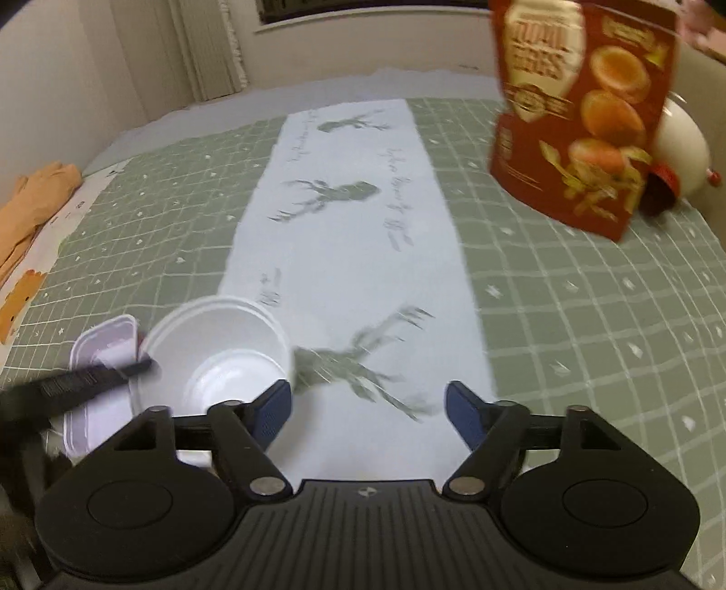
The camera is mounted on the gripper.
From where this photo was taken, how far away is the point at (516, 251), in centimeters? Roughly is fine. 38 cm.
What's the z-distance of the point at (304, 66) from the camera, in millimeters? 1606 mm.
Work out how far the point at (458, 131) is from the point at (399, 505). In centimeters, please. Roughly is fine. 69 cm.
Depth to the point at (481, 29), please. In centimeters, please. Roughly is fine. 135 cm.
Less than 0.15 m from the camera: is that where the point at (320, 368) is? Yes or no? No.
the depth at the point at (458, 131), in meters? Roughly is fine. 0.60 m.
